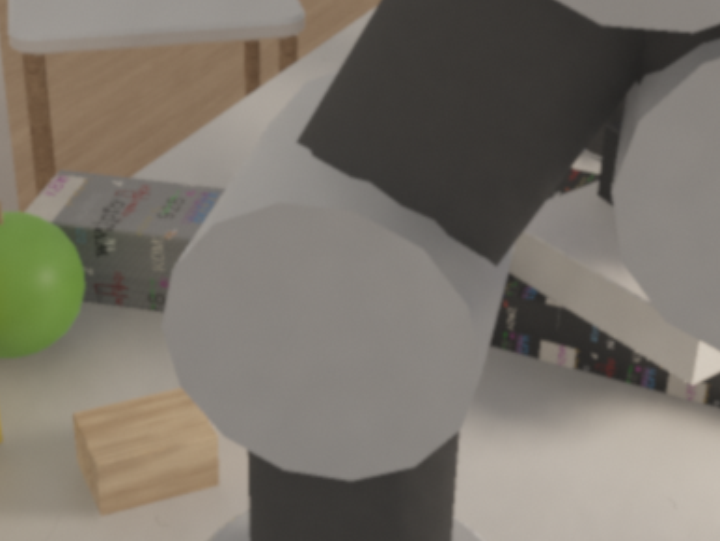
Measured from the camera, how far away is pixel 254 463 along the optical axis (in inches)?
15.10

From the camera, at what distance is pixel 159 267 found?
1.972 feet

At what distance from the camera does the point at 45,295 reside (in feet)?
1.815

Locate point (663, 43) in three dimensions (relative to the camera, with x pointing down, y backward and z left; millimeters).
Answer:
(-47, -296, -63)

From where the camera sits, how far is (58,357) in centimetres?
58.2

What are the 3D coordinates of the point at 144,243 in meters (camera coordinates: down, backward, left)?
(-0.012, -0.596, 0.092)

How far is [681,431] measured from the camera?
21.65 inches

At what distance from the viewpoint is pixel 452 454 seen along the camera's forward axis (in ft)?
1.256

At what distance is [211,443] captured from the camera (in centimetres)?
50.3

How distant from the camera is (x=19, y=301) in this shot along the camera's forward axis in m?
0.548

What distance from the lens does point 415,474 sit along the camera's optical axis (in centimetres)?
36.9
